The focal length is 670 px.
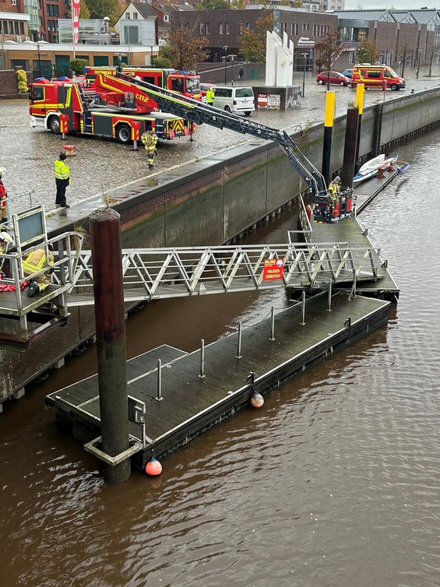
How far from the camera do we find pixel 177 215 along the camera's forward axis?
20866 millimetres

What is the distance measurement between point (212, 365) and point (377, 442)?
3855 mm

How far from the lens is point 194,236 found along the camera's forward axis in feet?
73.3

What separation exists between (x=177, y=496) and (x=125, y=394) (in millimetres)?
1980

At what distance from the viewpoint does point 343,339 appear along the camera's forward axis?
666 inches

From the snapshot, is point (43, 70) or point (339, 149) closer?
point (339, 149)

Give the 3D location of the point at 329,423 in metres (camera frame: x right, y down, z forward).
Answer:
(2.26, 2.68, 13.87)

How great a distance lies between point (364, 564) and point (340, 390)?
531cm

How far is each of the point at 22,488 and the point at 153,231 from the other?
943cm

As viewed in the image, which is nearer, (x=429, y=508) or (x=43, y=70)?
(x=429, y=508)

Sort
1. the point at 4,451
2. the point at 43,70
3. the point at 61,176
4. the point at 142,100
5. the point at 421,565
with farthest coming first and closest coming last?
the point at 43,70 > the point at 142,100 > the point at 61,176 > the point at 4,451 > the point at 421,565

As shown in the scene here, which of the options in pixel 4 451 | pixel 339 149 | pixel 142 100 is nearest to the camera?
pixel 4 451

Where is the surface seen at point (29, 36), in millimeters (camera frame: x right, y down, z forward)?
(-18623, -25184, 65708)

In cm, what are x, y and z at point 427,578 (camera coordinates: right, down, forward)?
(309, 424, 1007)

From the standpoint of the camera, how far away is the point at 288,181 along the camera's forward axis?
31.5 meters

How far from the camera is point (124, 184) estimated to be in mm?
20640

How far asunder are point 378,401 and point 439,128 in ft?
158

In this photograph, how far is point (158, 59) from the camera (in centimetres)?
5372

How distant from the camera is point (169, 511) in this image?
11220mm

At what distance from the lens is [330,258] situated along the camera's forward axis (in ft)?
60.4

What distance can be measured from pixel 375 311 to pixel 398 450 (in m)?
5.60

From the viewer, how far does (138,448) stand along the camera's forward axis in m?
11.7

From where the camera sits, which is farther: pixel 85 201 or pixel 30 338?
pixel 85 201
